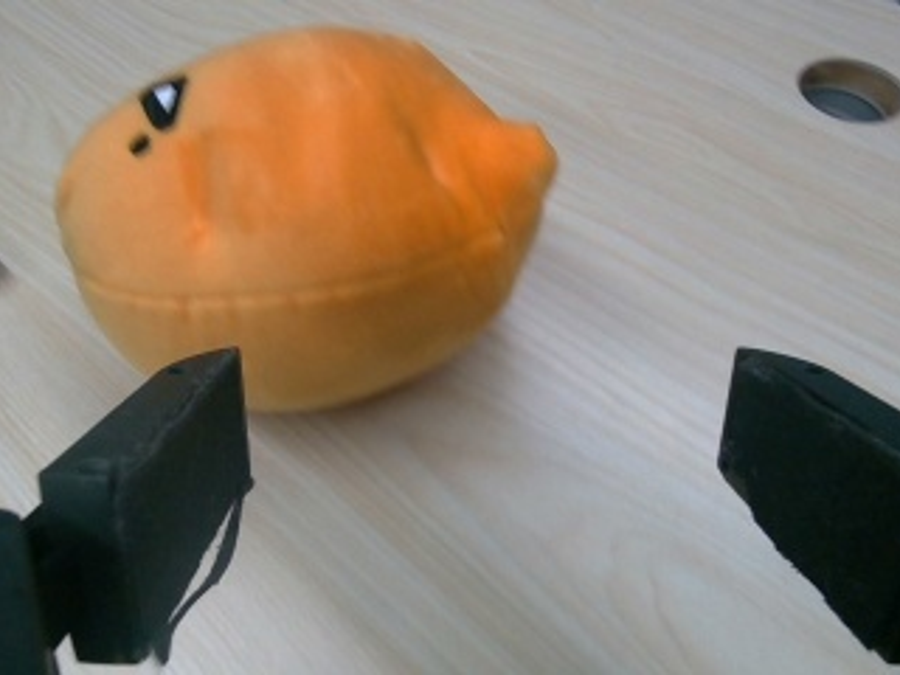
To slide the stitched eye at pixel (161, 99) toward the centre of the photo, which side of it should I push, left or right?

Left

Is more or less of the stitched eye found on the photo's right half than on its left half?

Less

